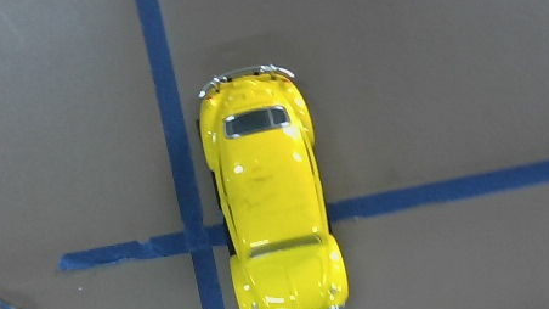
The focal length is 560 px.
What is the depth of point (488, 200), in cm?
25.6
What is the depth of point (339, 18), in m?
0.255
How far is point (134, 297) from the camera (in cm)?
25.8
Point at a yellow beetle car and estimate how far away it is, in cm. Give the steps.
Position in the image: (288, 274)
Edge pixels: (221, 210), (321, 188)
Apparent size = √((321 - 221)² + (210 - 188)²) = 102 px
Actual size ≈ 4.2 cm
Distance from the camera = focal length · actual size / apparent size = 560 · 4.2 / 102 = 23.1 cm
